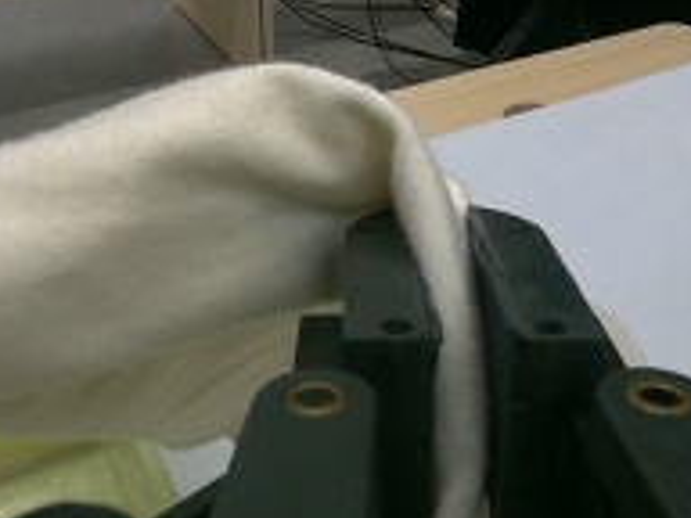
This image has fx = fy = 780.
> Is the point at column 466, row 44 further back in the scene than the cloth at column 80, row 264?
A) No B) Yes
B)
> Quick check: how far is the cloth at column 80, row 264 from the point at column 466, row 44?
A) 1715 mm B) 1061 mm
A)
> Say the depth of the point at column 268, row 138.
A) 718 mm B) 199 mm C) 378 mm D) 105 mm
D)
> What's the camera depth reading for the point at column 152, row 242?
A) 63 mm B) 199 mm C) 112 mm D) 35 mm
C)
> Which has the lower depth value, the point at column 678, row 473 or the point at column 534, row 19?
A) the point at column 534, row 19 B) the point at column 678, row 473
B)
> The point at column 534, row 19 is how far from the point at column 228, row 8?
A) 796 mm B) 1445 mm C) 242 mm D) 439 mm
A)
